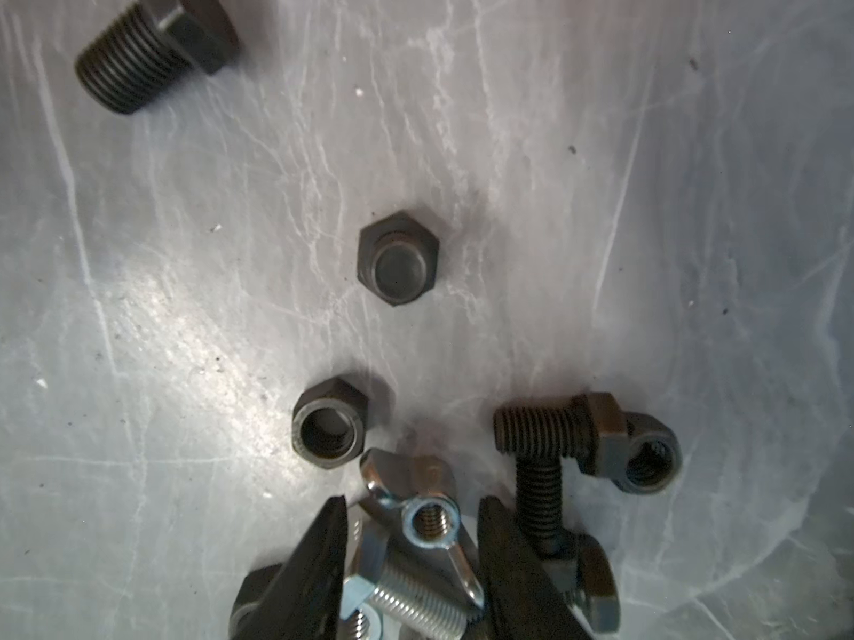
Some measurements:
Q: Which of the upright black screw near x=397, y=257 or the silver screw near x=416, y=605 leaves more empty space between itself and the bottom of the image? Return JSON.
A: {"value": "the upright black screw"}
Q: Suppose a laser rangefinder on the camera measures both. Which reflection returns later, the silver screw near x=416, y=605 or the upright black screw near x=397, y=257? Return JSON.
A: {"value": "the silver screw"}
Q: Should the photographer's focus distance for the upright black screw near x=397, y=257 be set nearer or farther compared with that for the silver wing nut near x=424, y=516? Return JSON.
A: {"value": "nearer"}
